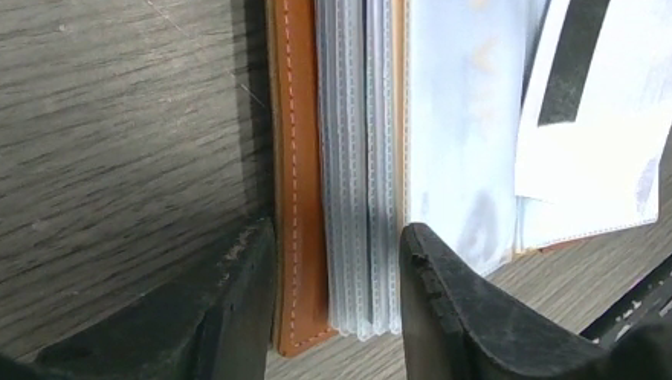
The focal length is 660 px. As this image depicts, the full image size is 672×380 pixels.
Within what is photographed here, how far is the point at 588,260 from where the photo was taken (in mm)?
255

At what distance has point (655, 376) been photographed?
3.5cm

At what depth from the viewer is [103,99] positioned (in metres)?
0.123

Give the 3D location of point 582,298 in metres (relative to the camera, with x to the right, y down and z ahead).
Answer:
(0.096, 0.042, 0.258)

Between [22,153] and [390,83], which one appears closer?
[22,153]

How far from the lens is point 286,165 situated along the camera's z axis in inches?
5.65

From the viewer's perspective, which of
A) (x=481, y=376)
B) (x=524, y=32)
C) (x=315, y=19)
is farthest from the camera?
(x=524, y=32)

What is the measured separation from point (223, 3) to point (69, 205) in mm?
50

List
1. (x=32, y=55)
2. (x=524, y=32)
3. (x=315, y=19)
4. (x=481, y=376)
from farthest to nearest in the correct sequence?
(x=524, y=32)
(x=315, y=19)
(x=32, y=55)
(x=481, y=376)

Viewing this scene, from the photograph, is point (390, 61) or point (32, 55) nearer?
point (32, 55)

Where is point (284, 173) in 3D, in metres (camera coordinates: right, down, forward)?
(-0.011, -0.004, 0.144)

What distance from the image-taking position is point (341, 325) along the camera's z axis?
0.159 meters

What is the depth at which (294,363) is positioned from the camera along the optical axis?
0.551ft

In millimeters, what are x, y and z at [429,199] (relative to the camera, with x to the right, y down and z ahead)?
(22, 2, 157)

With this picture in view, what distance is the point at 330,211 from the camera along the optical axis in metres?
0.150

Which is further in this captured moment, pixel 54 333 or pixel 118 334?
pixel 54 333

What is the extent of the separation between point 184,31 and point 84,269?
50 millimetres

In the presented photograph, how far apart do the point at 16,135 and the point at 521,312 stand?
0.089 m

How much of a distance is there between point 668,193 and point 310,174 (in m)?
0.208

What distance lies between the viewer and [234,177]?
5.71 inches

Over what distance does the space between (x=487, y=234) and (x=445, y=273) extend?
0.073 m

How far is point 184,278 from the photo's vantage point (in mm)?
105
